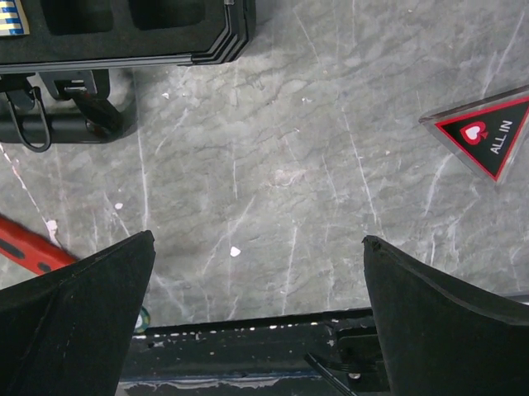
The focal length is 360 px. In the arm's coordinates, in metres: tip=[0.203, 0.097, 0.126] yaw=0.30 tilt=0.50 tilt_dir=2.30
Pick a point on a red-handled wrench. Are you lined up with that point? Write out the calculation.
Red-handled wrench: at (22, 247)
Going straight down, the gripper lands at: (299, 155)
Offset right in the image ≈ -0.250 m
Offset up in the image ≈ -0.097 m
Image right, in the arm's axes = (cos(yaw), sin(yaw)) = (cos(0.30), sin(0.30)) = (0.955, 0.296)
Image up, in the arm's axes = (-sin(yaw), cos(yaw)) = (-0.296, 0.955)
Move = offset right · image right + offset up · image up = -0.250 · (0.955, 0.296) + (-0.097) · (-0.296, 0.955) = (-0.210, -0.167) m
Goal = tip + move = (0.203, 0.097) + (-0.210, -0.167) = (-0.007, -0.070) m
Length of the move = √((-0.210)² + (-0.167)²) = 0.268 m
Lined up (within 0.02 m)? 0.268 ≥ 0.02, so no
